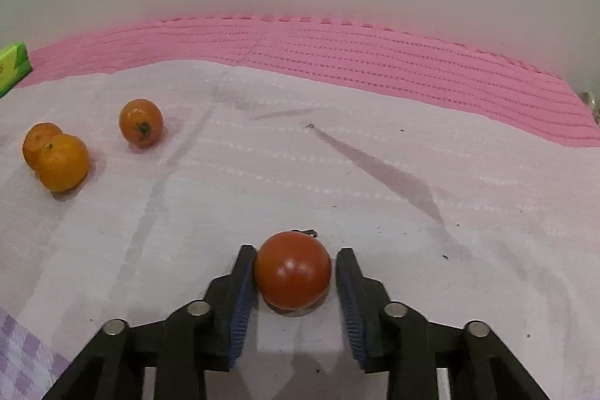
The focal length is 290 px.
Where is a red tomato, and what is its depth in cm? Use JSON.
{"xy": [293, 269], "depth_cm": 9.8}
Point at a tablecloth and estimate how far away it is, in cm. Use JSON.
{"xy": [340, 169], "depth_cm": 15.3}
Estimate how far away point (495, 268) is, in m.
0.115
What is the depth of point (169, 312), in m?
0.103
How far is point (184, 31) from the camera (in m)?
0.299
